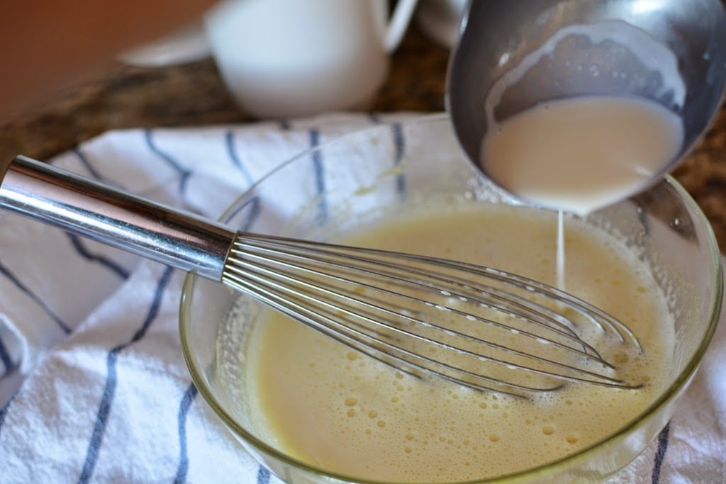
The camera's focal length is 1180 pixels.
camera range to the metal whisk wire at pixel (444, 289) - 40 centimetres.
